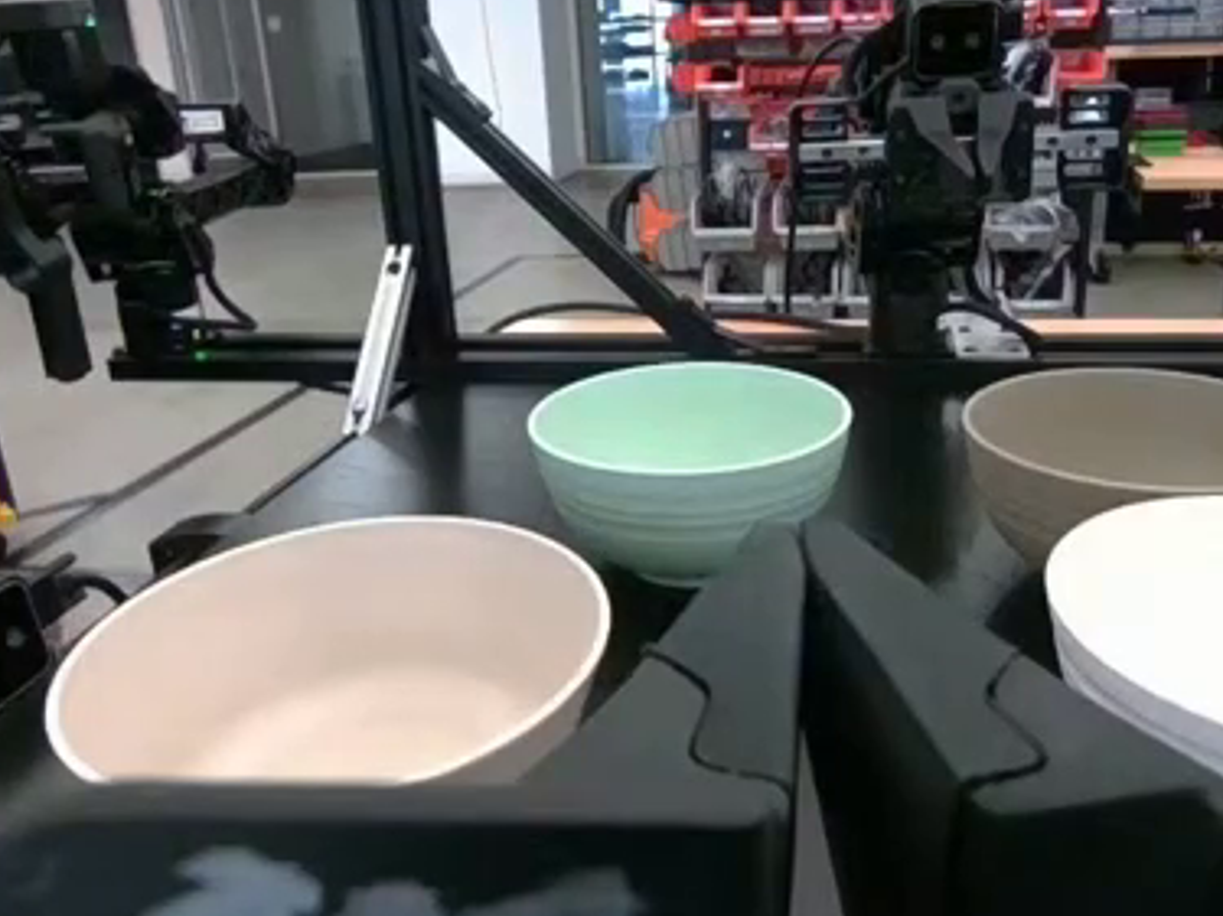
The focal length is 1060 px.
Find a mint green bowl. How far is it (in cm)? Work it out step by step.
Position in the image: (666, 480)
Opposite edges: (543, 472), (839, 472)
Span in pixels = 839 − 543 = 296 px
Actual span ≈ 13.2 cm
Distance = focal length × actual span ÷ span in pixels = 1060 × 13.2 ÷ 296 = 47.3 cm
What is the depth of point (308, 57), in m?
4.862
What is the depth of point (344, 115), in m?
4.916
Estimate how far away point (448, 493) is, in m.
0.609
